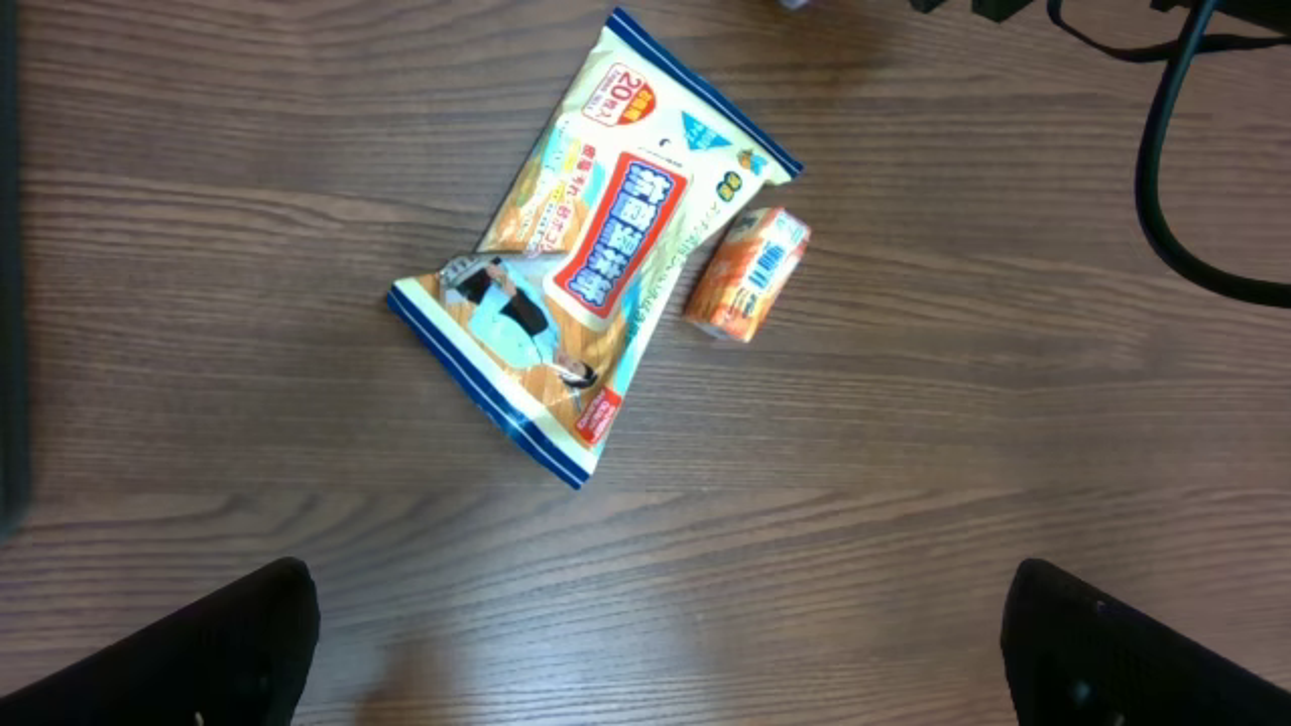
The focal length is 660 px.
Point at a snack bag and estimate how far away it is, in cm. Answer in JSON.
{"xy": [535, 313], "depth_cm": 33.5}
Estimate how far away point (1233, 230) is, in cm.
49.9
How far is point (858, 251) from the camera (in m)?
0.423
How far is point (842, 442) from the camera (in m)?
0.430
